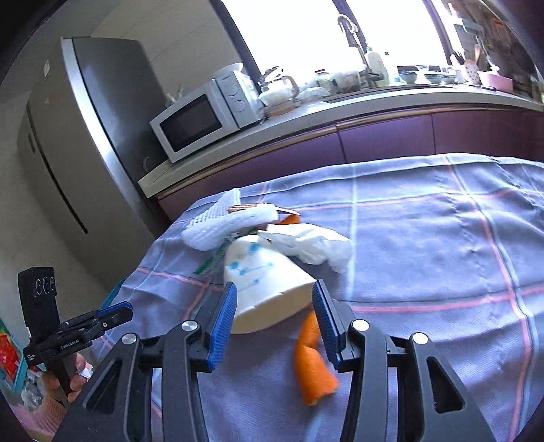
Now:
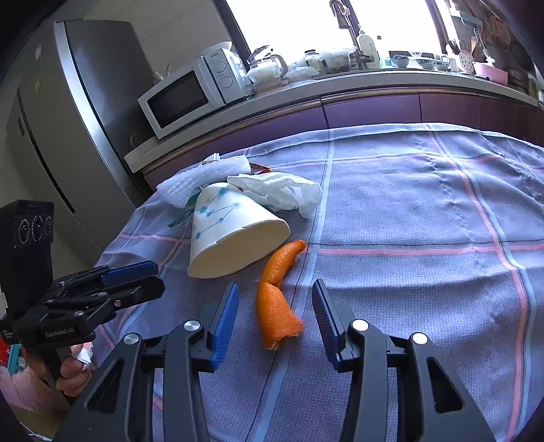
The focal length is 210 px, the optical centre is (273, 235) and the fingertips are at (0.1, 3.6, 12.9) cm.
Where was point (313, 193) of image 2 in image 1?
[344, 248]
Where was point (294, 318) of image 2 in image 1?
[331, 377]
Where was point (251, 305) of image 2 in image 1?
[288, 361]
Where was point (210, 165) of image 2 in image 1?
[237, 214]
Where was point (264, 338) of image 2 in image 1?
[303, 395]
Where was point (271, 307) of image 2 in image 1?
[310, 369]
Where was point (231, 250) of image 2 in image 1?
[268, 312]
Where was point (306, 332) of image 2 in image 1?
[340, 387]
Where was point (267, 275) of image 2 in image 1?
[305, 339]
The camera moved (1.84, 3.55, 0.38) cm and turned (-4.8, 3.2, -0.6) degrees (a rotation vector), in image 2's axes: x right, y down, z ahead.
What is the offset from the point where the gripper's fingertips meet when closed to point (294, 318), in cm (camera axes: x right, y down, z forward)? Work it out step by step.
Match in image 1: (331, 377)
Lens distortion: too large to triangulate
Depth by eye: about 11.9 cm
Right of the camera: about 1.3 cm
Down from the camera: about 5.0 cm
From the fingertips = (right, down, depth) - fingertips = (1.3, 5.0, 11.9) - (0.1, 3.6, 12.9) = (1.2, 1.4, -1.0) cm
Between the fingers? maybe
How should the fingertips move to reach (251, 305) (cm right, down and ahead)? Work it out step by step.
Match in image 1: (288, 361)
Lens distortion: too large to triangulate
Depth by eye: about 14.7 cm
Right of the camera: about -1.6 cm
Down from the camera: about 5.1 cm
From the fingertips = (right, down, depth) - fingertips = (-1.6, 5.1, 14.7) - (0.1, 3.6, 12.9) = (-1.7, 1.5, 1.8) cm
Between the fingers? no
